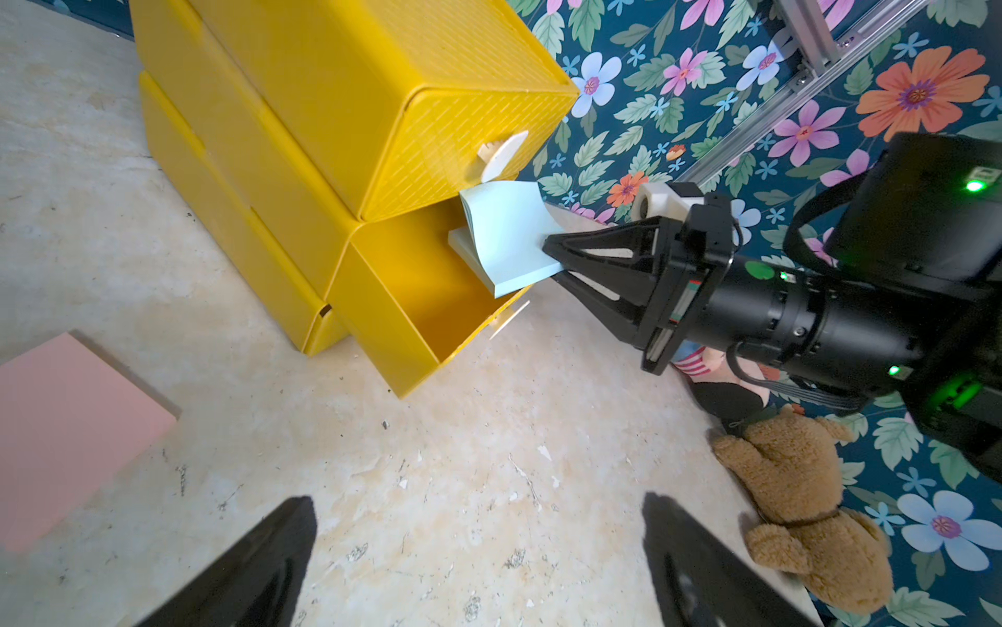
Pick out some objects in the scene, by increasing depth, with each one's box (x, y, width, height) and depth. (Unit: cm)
1. yellow drawer cabinet: [192, 0, 387, 220], 13.3 cm
2. brown teddy bear: [711, 406, 182, 208], 52.3 cm

